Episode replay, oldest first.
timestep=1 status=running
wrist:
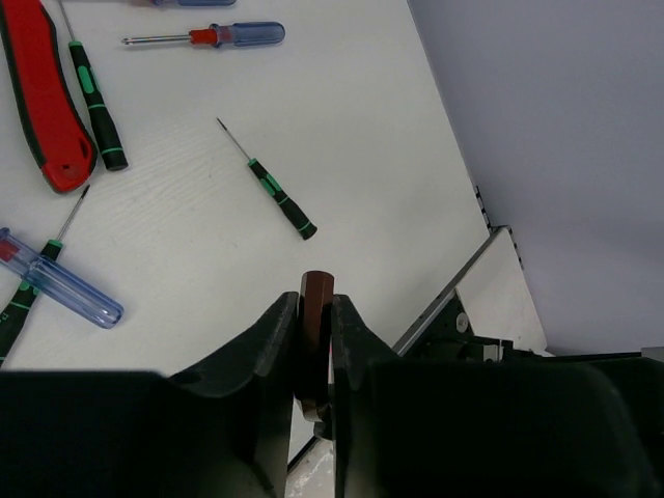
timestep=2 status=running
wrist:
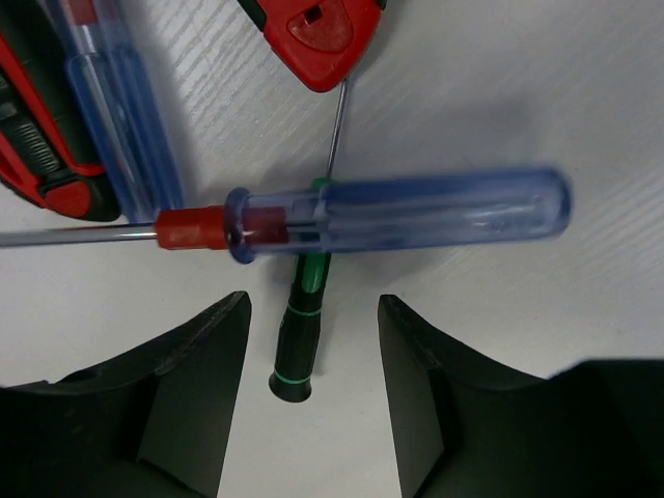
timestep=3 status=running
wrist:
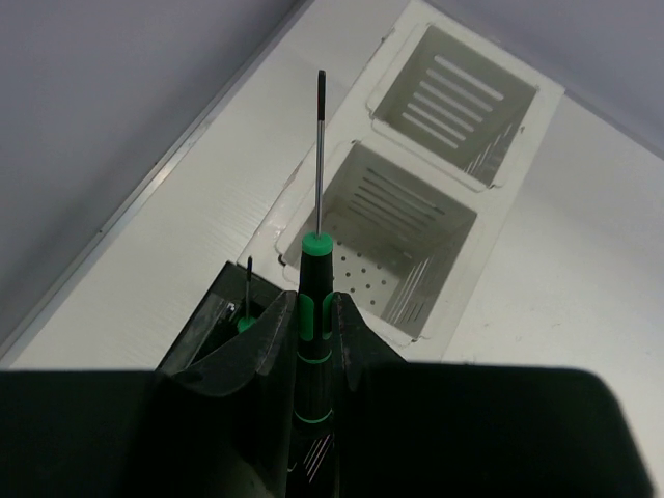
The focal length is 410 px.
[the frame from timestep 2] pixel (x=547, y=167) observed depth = 5 inches
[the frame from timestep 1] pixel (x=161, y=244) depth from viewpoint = 13 inches
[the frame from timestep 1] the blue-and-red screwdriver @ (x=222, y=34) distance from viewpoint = 14 inches
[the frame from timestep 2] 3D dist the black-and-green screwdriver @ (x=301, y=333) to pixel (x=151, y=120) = 4 inches
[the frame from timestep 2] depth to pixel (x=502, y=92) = 5 inches
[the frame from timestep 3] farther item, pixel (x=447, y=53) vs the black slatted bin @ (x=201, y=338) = Pixel (x=447, y=53)
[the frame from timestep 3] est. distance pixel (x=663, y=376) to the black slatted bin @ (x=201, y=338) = 15 inches
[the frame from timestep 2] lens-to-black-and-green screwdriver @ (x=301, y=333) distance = 6 inches
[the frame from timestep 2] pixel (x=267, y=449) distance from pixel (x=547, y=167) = 8 inches
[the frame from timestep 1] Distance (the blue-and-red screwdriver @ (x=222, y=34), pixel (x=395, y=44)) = 10 inches
